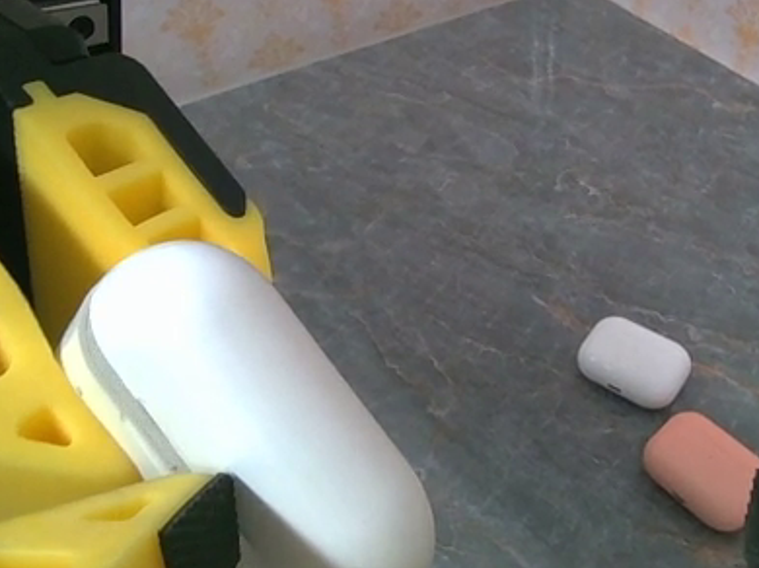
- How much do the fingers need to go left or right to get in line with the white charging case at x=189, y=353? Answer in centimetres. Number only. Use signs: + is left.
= 3.8
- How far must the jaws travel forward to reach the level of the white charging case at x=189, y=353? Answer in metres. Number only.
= 0.010
